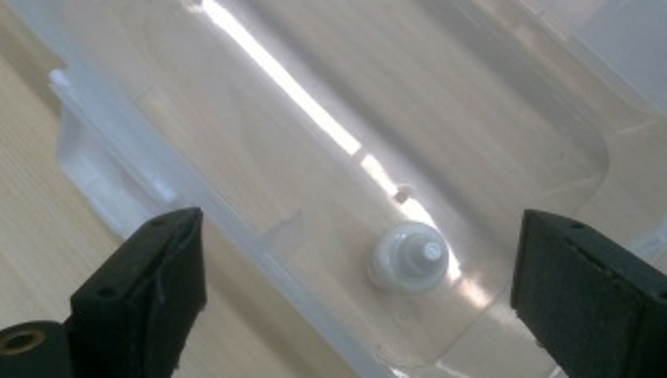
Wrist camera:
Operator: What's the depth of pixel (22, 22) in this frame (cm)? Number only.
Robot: 26
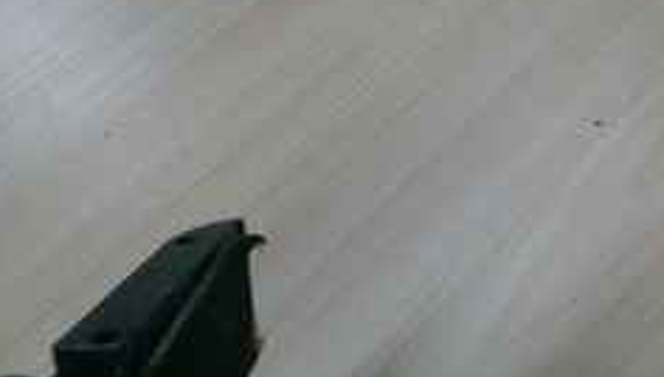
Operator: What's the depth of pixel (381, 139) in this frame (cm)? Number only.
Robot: 16
